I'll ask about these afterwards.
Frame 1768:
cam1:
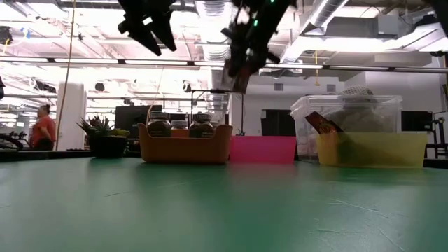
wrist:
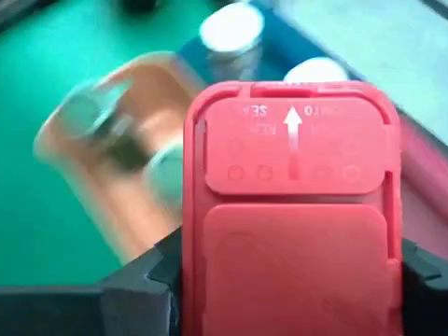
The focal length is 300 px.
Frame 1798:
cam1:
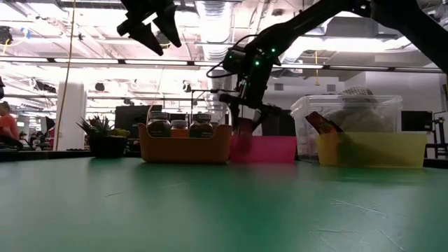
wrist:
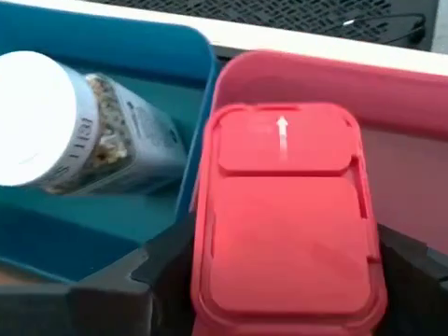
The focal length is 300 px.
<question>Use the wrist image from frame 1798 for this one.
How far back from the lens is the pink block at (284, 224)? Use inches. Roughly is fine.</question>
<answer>3 inches</answer>
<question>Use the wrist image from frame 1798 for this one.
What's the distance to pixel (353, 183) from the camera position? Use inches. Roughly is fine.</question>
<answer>3 inches</answer>
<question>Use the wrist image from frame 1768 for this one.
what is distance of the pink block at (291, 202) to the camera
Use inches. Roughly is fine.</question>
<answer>3 inches</answer>
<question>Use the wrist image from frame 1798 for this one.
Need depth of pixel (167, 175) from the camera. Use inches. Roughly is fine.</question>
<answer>7 inches</answer>
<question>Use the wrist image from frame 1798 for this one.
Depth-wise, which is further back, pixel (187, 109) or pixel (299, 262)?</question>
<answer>Pixel (187, 109)</answer>
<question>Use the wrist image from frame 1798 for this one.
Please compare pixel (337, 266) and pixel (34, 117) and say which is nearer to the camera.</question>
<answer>Pixel (337, 266)</answer>
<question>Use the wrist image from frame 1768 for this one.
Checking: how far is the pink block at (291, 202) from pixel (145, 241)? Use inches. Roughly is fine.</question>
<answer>11 inches</answer>
